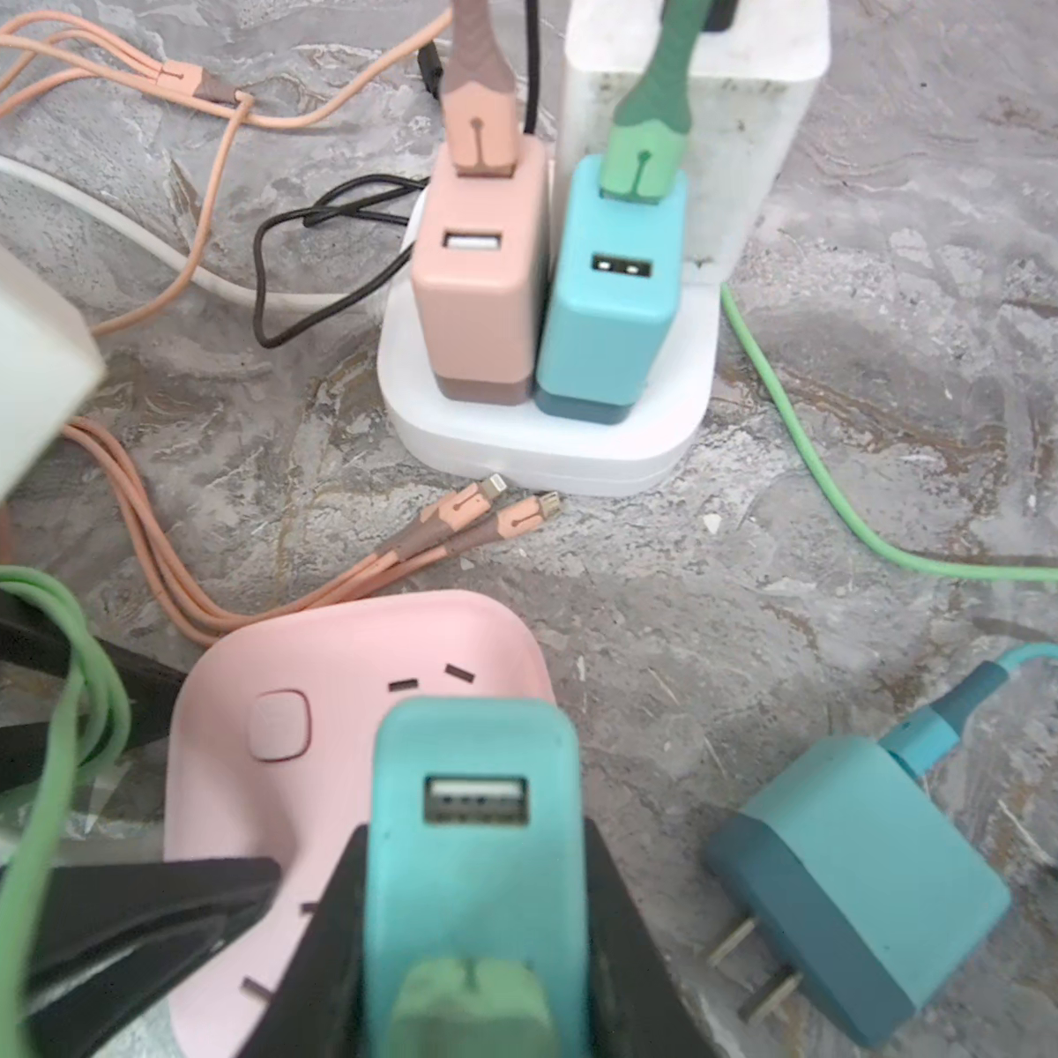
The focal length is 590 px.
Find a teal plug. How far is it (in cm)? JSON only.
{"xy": [473, 861], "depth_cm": 6.7}
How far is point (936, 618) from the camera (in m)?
0.168
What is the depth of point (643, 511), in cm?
18.5
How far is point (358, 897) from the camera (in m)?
0.076
